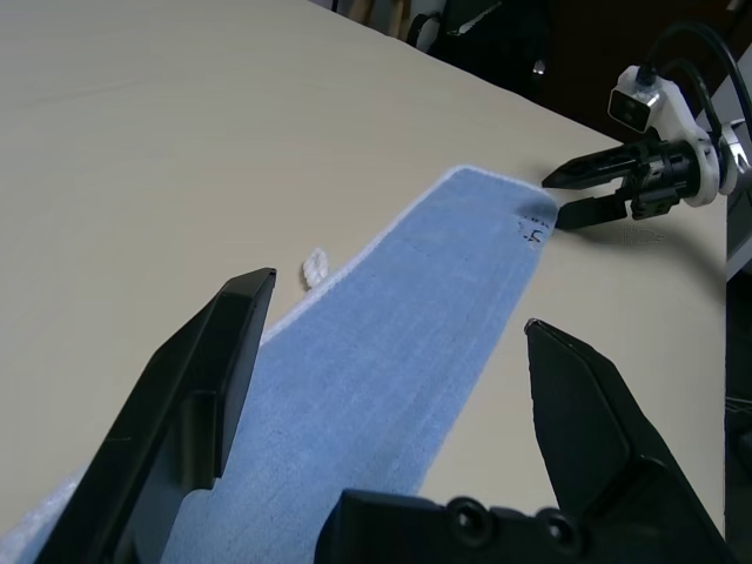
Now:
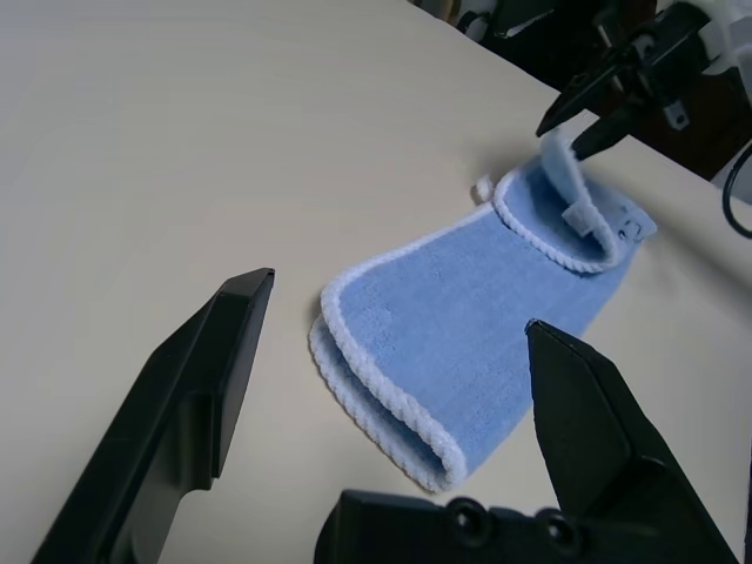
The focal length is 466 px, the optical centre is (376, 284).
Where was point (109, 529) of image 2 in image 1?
on the gripper
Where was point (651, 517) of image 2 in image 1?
on the gripper
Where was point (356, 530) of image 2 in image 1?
on the gripper
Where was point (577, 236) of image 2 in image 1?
moved
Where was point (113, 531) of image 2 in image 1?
on the gripper
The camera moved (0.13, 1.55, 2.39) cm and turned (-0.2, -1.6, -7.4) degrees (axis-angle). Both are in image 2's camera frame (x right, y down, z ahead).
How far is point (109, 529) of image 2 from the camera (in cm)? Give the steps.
In image 1: it moves with the camera, so can't triangulate
Depth by eye ≈ 5.9 cm
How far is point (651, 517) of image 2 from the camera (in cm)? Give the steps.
In image 1: it moves with the camera, so can't triangulate
Depth by eye ≈ 7.9 cm
